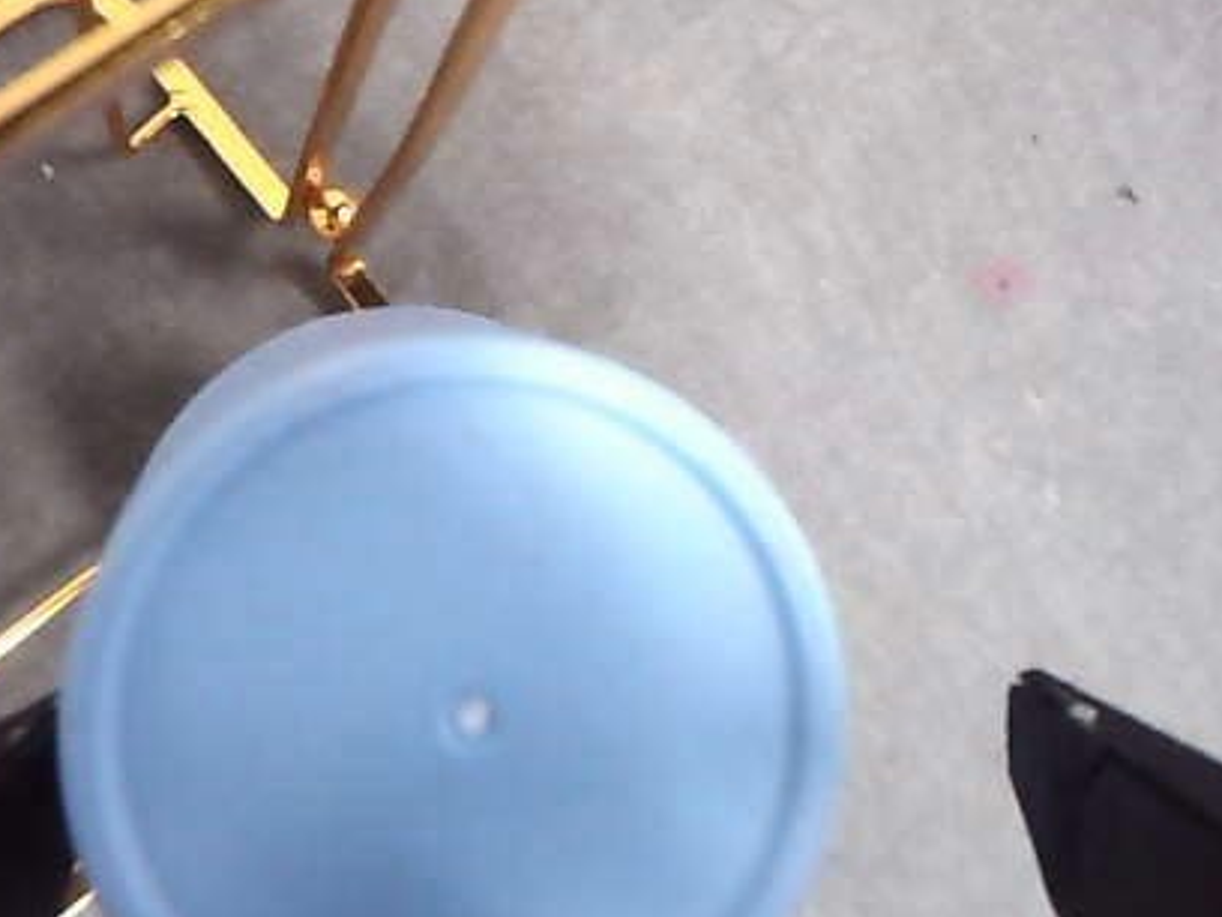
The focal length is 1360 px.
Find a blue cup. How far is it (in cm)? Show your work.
Position in the image: (456, 693)
Opposite edges: (95, 587), (819, 859)
Apparent size = sqrt((819 - 95)^2 + (859 - 587)^2) = 773 px
Physical size ≈ 5.5 cm
Depth = focal length * physical size / apparent size = 1360 * 5.5 / 773 = 9.7 cm
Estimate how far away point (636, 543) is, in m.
0.098
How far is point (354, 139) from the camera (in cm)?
25.5
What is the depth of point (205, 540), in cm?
9.2
